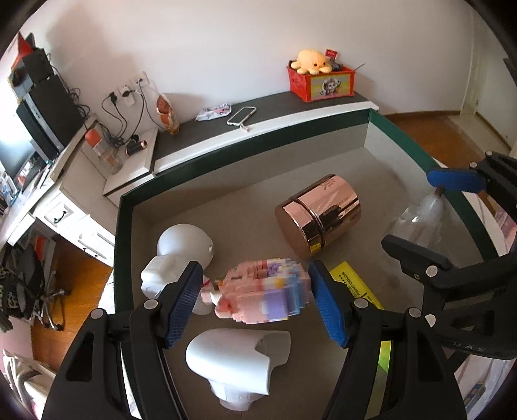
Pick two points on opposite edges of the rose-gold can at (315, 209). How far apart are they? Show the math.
True size ≈ 4.2 cm
Endpoints: (302, 190), (336, 239)
Size in pixels = sqrt((336 - 302)^2 + (239 - 190)^2) = 60 px
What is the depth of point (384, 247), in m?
0.11
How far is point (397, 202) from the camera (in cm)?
16.2
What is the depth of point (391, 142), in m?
0.16
